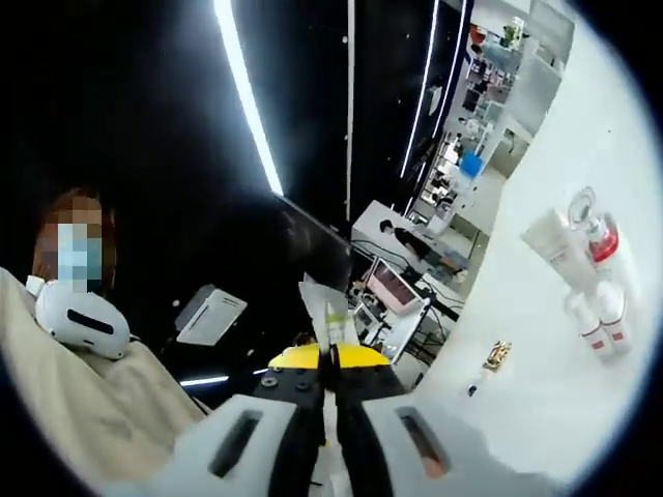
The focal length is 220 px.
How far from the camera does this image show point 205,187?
1835mm

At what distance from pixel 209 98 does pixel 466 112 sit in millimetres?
5215

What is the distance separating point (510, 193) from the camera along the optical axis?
0.71 m

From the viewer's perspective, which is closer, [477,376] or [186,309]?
[477,376]

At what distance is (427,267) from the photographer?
12.314 ft

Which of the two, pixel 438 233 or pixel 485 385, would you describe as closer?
pixel 485 385

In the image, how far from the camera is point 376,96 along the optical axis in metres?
2.82

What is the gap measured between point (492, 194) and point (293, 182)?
257.2cm

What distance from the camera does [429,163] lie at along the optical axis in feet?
17.01

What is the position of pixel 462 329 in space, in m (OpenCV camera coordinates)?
(0.403, 0.250, 0.540)

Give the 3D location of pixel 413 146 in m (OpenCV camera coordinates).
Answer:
(2.052, -2.479, 4.642)

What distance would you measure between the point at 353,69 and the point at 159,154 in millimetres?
2490

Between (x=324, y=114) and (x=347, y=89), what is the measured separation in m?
0.53

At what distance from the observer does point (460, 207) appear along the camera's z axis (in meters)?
2.62

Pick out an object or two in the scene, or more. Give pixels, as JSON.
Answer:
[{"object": "pouch", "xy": [326, 312]}]

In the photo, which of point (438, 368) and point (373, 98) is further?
point (373, 98)

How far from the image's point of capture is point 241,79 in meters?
1.33

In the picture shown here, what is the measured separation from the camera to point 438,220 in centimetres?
357.1
